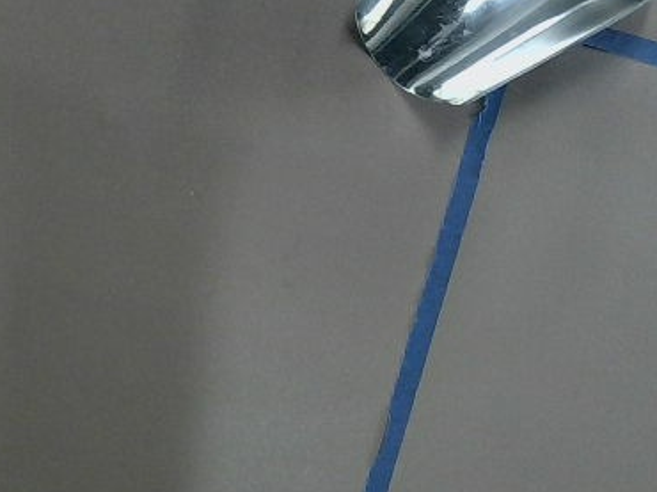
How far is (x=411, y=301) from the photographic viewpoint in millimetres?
359

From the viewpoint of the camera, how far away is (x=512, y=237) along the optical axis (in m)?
0.357

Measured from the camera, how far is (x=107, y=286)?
35.6 cm

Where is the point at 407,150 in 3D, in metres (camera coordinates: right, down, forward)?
(0.034, -0.041, 0.351)

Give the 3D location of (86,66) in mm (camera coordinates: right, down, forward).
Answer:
(-103, -76, 344)

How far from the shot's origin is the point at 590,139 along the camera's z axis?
1.155ft

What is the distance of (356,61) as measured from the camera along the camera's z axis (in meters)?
0.346

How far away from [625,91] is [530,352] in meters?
0.120

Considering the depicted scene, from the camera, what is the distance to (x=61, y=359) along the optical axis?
0.359m

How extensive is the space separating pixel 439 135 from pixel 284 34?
79 millimetres

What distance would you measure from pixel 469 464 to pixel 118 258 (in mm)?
179

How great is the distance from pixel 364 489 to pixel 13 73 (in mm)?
236

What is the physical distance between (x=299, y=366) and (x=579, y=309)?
0.125 meters

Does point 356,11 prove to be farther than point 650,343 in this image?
No

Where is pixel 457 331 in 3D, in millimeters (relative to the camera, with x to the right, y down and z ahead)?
(56, 37, 361)

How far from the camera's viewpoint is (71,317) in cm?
35.7

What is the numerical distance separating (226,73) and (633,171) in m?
0.180

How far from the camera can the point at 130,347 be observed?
0.359 metres

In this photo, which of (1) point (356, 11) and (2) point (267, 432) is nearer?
(1) point (356, 11)

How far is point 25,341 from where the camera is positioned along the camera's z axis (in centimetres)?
35.8
